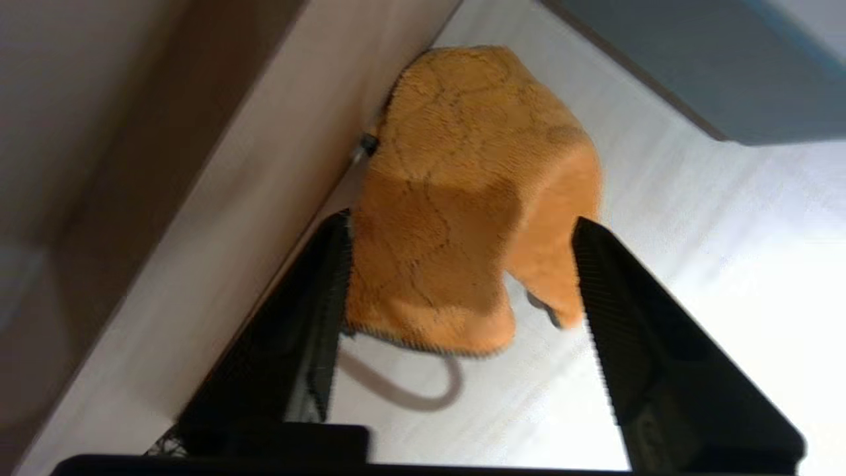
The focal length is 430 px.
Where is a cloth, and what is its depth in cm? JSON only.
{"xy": [463, 164], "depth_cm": 17.8}
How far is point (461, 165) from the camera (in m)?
0.178
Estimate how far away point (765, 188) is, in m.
0.235
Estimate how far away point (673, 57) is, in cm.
19.3
